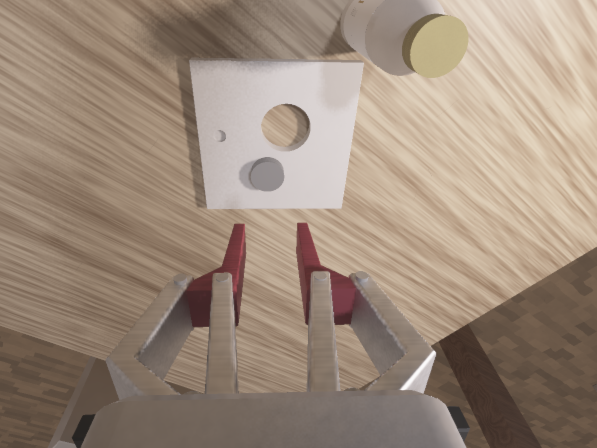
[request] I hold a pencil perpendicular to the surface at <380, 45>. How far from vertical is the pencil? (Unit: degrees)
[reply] 70
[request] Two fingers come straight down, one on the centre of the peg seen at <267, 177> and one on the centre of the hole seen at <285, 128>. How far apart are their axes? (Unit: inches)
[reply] 2.1
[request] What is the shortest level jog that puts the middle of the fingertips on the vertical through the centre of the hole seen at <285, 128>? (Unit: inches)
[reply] 1.0
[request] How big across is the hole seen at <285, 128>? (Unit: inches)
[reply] 2.0
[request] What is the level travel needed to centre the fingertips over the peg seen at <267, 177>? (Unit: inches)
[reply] 2.7
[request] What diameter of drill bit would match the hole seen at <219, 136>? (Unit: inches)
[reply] 0.5
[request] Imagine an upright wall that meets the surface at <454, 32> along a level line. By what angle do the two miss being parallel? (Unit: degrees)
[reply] 90
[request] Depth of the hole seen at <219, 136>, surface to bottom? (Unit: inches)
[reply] 0.2
